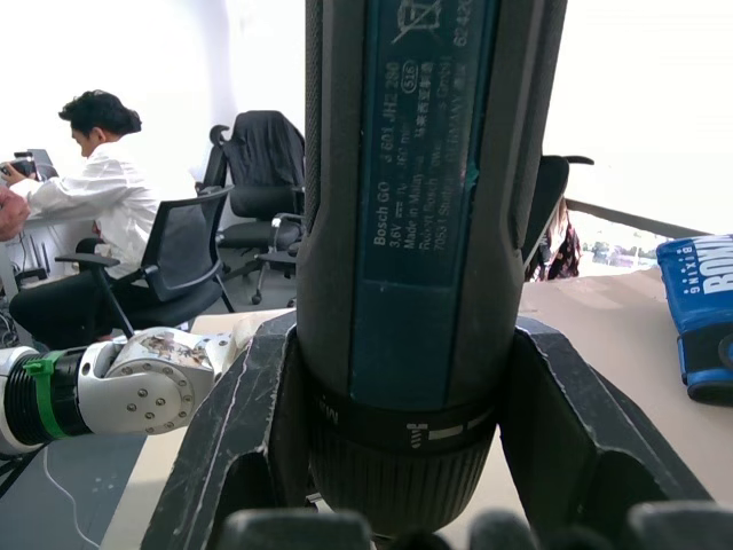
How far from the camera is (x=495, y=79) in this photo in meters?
0.056

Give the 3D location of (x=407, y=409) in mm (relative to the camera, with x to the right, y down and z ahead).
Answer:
(6, 21, 69)

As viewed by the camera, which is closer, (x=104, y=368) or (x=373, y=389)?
(x=373, y=389)

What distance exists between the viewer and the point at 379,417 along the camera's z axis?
7.0 cm

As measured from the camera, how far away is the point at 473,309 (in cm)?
6.4

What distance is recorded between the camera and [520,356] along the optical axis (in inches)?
2.92

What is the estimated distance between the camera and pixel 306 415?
0.079 meters

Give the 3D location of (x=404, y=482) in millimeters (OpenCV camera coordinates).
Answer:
(6, 36, 76)

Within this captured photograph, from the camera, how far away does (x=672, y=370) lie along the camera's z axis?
481 millimetres

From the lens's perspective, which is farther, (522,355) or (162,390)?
(162,390)

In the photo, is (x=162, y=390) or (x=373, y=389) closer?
(x=373, y=389)

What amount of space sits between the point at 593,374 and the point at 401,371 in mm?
28

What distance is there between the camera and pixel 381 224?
6.0cm

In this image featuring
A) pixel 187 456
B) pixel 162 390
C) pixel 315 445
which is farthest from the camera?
pixel 162 390

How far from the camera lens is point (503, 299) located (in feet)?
0.216

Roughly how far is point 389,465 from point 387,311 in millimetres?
29

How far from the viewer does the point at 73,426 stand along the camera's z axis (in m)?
0.290

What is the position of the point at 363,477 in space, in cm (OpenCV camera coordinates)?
(-0.1, 3.6, 7.7)

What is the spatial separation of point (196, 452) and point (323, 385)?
0.022m

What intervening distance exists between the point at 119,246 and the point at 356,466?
5.064 ft

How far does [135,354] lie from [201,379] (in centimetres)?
4.4

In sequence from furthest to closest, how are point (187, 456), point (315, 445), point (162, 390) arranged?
1. point (162, 390)
2. point (315, 445)
3. point (187, 456)
